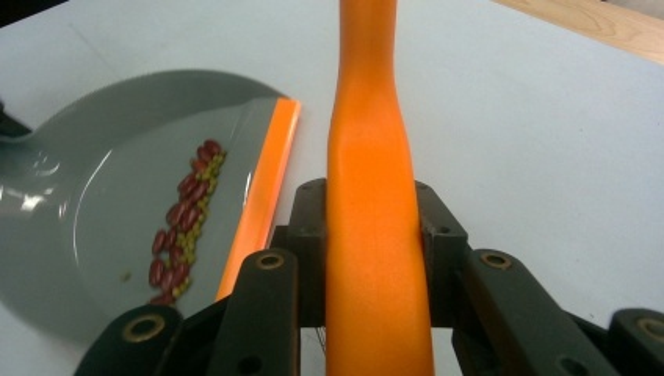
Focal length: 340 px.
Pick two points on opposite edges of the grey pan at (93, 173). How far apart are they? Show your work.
Physical size ~ 16.8 cm
Edges: (69, 338), (154, 74)
Apparent size = sqrt((154 - 69)**2 + (338 - 74)**2) = 277 px
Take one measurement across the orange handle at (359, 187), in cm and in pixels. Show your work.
Physical size ~ 2.2 cm
Edges: (328, 187), (414, 187)
Apparent size = 414 - 328 = 86 px
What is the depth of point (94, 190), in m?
0.231
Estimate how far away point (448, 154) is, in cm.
22.4
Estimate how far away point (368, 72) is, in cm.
10.1
